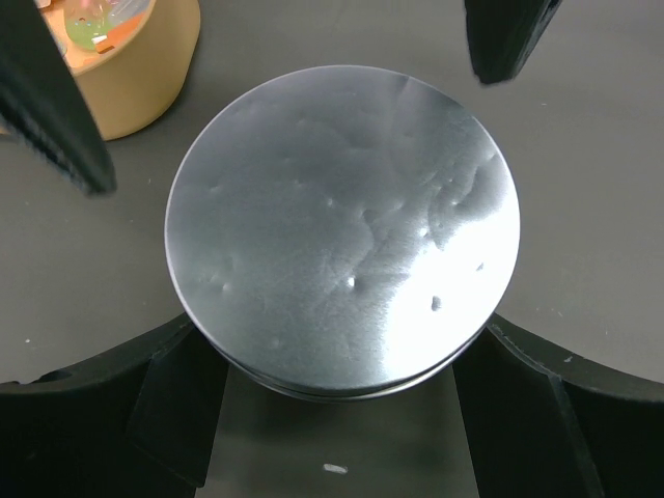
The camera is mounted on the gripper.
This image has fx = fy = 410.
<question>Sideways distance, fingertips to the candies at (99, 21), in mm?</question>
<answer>About 108 mm to the left.</answer>
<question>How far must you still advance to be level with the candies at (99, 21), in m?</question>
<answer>Estimated 0.110 m.</answer>
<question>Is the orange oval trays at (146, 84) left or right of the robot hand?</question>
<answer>Left!</answer>
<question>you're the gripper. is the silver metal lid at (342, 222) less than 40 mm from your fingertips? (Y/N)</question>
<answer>N</answer>
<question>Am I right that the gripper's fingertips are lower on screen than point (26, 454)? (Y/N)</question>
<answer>N.</answer>
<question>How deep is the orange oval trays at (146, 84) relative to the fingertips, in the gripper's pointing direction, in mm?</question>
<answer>The orange oval trays at (146, 84): 69 mm.</answer>
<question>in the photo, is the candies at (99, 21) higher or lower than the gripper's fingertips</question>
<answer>In the photo, the candies at (99, 21) appears higher than the gripper's fingertips.</answer>
